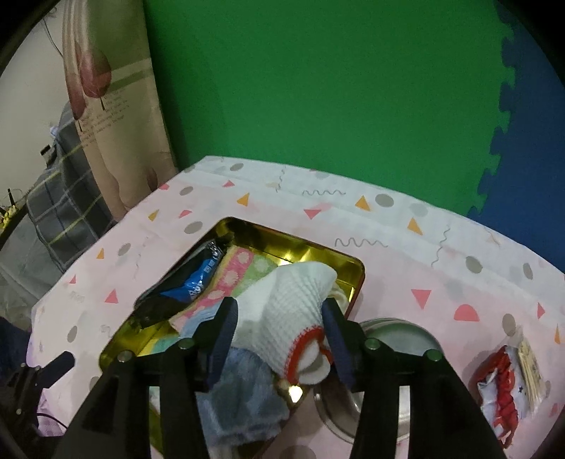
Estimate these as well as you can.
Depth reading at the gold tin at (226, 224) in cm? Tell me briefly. Approximately 25.5 cm.
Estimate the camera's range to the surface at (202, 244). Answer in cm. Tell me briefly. The camera is 23.5 cm from the surface at (202, 244).
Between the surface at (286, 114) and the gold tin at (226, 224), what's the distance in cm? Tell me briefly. It comes to 25.2 cm.
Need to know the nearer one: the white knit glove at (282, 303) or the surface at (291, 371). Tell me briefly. It looks like the surface at (291, 371) is nearer.
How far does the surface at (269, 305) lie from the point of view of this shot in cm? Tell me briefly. 13.1 cm from the camera.
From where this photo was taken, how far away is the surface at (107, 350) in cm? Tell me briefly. Roughly 15.0 cm from the viewpoint.
